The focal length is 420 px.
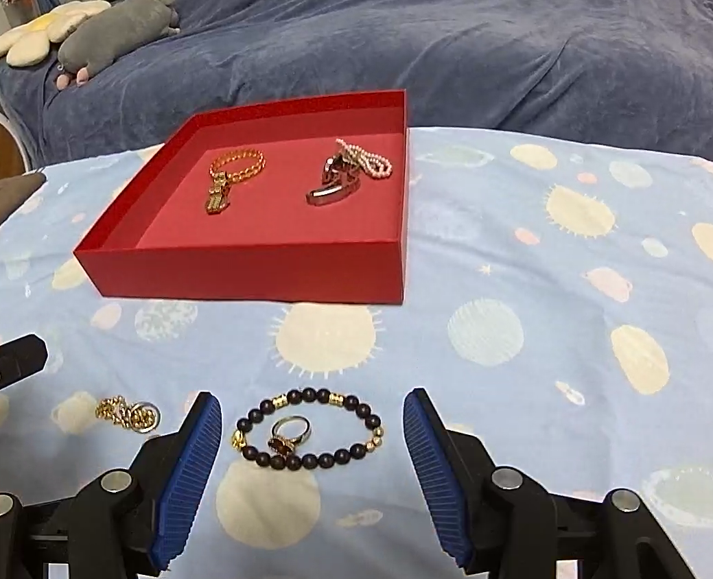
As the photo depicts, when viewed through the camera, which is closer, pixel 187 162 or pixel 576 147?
pixel 576 147

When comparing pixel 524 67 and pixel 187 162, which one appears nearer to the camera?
pixel 187 162

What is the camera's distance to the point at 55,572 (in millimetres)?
145

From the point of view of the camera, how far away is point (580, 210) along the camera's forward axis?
1.014ft

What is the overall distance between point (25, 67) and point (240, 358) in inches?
53.21

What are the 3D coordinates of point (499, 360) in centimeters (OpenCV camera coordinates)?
(8.1, 3.9, 22.6)

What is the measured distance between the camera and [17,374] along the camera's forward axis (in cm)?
14.0

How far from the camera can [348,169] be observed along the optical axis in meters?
0.37

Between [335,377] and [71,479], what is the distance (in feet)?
0.56

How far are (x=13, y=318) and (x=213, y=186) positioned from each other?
23.1cm

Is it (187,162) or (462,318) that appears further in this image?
(187,162)

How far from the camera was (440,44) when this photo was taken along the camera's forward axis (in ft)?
2.36

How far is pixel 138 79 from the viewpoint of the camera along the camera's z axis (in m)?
0.86

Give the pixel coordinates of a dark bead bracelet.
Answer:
(341, 455)

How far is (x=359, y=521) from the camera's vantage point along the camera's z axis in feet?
0.56

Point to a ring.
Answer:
(291, 431)

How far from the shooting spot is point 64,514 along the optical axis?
0.06 meters

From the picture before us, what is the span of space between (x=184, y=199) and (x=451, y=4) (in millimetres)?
900

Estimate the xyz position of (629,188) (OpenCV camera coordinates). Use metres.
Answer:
(0.256, -0.091, 0.324)
